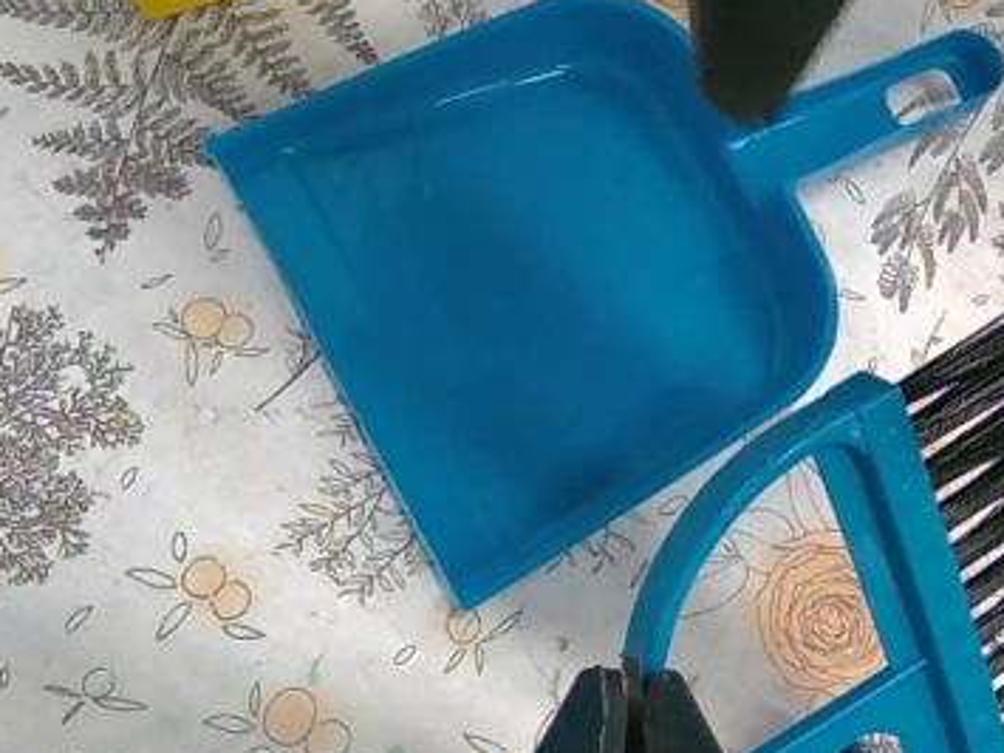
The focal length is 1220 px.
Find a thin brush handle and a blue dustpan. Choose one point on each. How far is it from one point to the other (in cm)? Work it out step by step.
Thin brush handle: pixel (929, 703), depth ≈ 17.0 cm
Blue dustpan: pixel (530, 222), depth ≈ 30.0 cm
Offset in the image plane ≈ 12.2 cm
Depth offset = 30.0 - 17.0 = 13.0 cm
Total distance = √(offset in the image plane² + depth offset²) = √(12.2² + 13.0²) = 17.8 cm
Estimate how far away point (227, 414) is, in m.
0.28
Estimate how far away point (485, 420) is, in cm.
28.7
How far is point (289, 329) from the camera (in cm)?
28.7
